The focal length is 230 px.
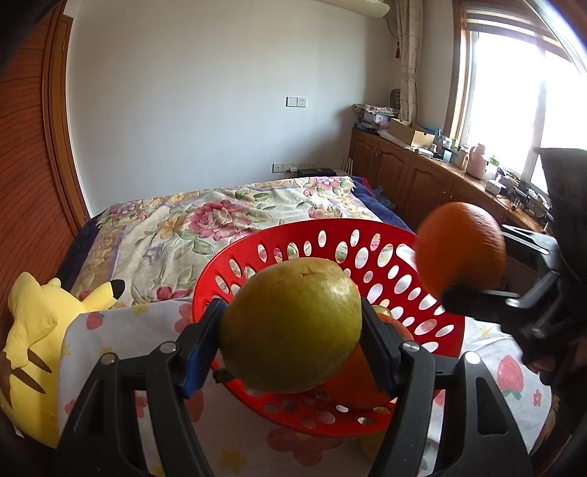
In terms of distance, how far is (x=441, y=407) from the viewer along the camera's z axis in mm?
162

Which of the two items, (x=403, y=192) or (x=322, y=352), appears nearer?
(x=322, y=352)

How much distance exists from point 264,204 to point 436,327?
3.039 ft

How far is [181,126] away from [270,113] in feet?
2.353

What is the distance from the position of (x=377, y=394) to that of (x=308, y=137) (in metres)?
2.007

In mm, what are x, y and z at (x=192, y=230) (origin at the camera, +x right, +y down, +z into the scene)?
(-393, -51, 834)

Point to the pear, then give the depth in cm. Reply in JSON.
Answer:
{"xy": [292, 325], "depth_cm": 7.5}

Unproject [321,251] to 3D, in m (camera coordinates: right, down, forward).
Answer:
(0.037, 0.009, 0.280)

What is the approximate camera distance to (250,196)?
1.059 meters

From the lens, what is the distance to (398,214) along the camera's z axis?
1.608 meters

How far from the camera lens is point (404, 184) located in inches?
58.32

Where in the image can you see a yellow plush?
(33, 338)

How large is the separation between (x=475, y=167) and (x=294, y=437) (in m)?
1.663

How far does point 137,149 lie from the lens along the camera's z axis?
1.356 m

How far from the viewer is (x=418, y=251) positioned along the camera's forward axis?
0.132m

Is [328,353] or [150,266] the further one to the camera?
[150,266]

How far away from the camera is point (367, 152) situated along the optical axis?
1799mm

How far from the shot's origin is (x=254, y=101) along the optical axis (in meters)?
1.494

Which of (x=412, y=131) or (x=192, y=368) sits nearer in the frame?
(x=192, y=368)

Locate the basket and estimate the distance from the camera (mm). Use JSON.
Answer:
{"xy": [330, 242], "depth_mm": 279}
